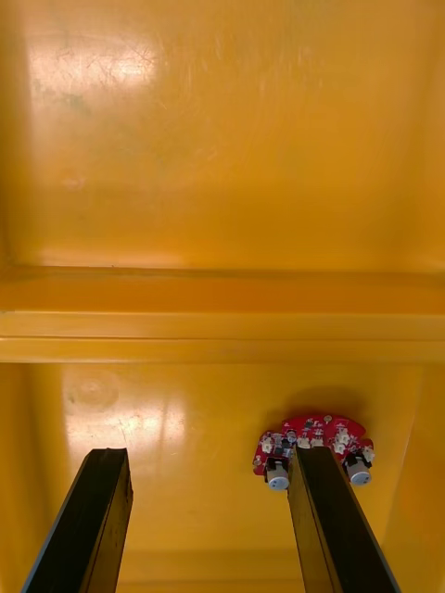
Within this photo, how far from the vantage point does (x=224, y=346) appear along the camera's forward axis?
0.20 metres

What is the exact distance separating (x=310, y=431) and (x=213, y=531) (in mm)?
140

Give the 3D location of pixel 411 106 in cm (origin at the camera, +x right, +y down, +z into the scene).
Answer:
(12.0, -11.0, 21.9)

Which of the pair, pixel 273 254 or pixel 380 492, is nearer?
pixel 273 254

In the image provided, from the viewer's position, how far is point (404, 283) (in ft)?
0.78

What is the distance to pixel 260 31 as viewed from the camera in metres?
0.20

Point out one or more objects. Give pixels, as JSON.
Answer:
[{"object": "spare circuit board", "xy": [312, 443]}]

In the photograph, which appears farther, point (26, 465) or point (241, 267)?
point (26, 465)

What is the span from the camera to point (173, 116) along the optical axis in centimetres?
21.7

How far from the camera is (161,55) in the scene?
207 millimetres

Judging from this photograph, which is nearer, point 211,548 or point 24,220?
point 24,220

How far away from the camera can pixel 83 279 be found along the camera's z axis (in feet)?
0.75

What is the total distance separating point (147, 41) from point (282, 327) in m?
0.18

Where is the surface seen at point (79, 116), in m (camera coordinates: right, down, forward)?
(-0.080, -0.102, 0.215)

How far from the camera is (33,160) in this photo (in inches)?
8.76

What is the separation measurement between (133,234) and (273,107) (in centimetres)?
11.7

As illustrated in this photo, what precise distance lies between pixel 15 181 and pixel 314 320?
199 millimetres

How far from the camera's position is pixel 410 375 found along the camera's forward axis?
278 millimetres
